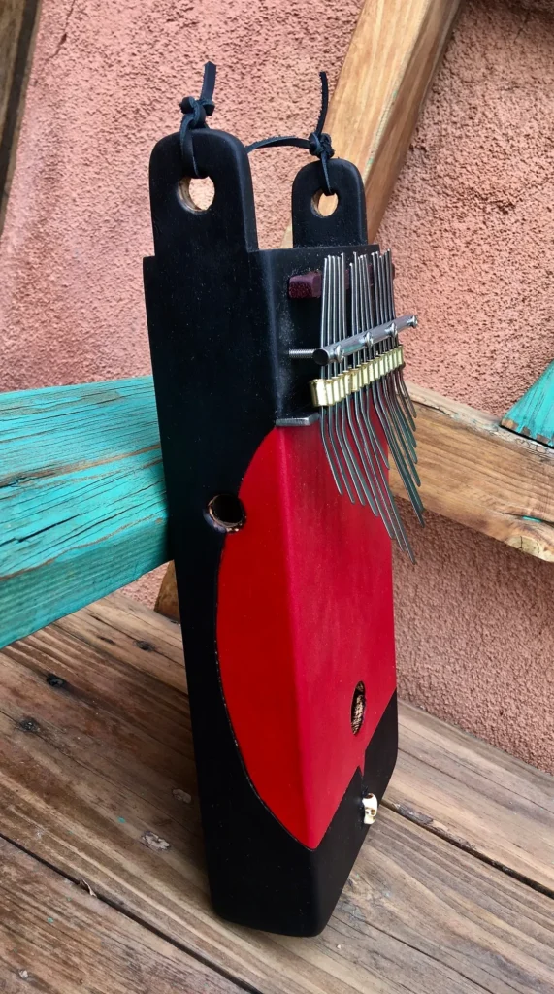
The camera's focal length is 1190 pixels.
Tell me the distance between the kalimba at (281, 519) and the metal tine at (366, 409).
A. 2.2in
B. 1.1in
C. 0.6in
A
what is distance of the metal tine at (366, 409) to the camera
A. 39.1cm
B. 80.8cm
A
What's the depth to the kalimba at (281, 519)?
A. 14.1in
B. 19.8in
A
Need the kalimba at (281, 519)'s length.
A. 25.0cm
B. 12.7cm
A
